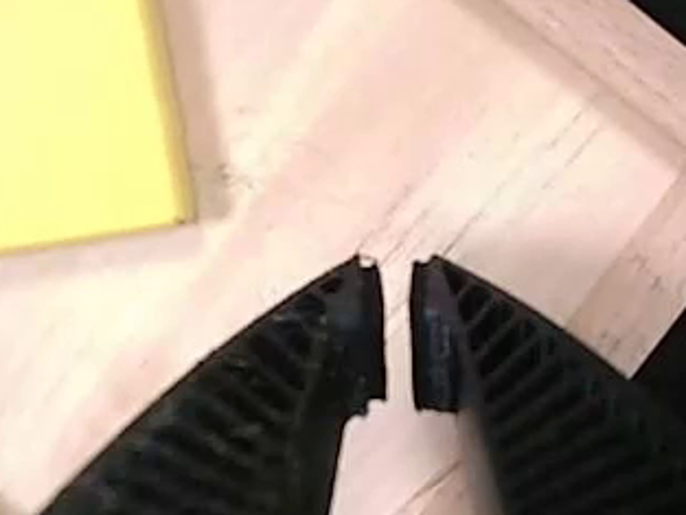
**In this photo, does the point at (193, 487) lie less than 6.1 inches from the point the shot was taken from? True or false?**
True.

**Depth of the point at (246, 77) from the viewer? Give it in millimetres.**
138 millimetres.

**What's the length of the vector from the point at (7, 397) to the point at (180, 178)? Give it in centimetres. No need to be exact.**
4 centimetres.

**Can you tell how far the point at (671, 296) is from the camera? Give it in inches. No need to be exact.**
5 inches.

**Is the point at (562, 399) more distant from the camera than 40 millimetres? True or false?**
True.

